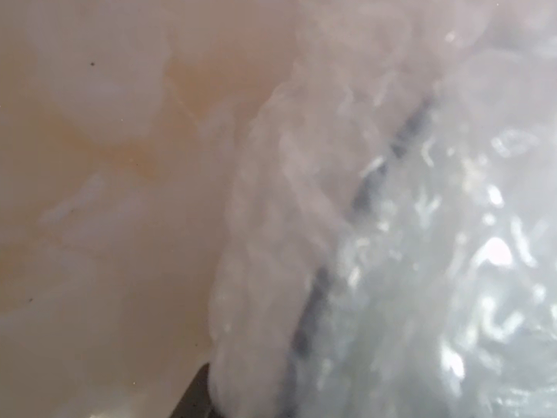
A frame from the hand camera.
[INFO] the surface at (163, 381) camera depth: 4.7 in
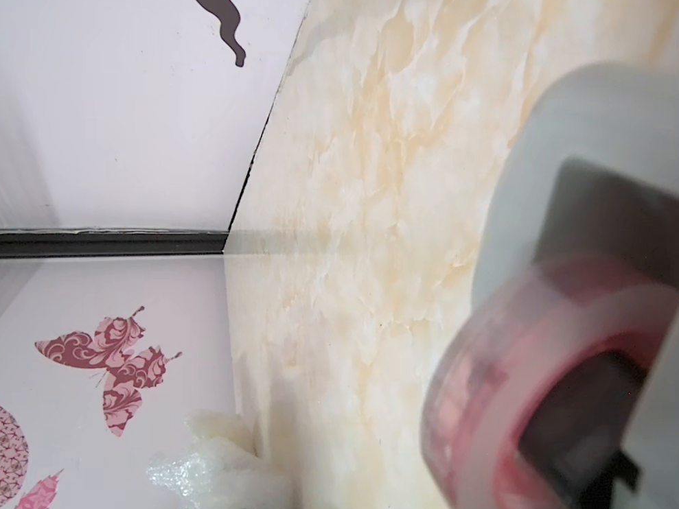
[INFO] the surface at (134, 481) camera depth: 31.1 in
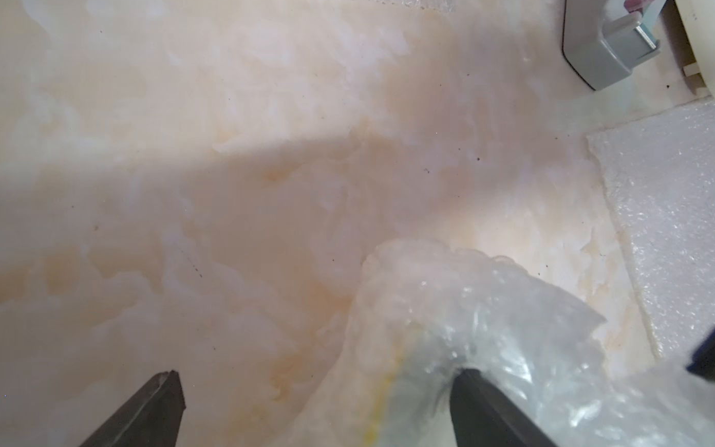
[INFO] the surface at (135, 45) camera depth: 4.3 in
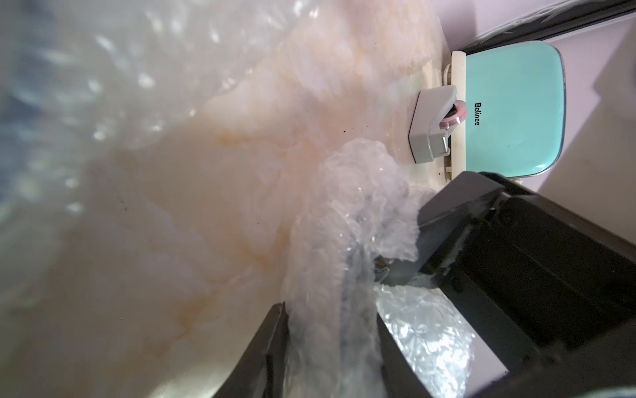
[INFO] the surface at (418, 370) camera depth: 4.6 in
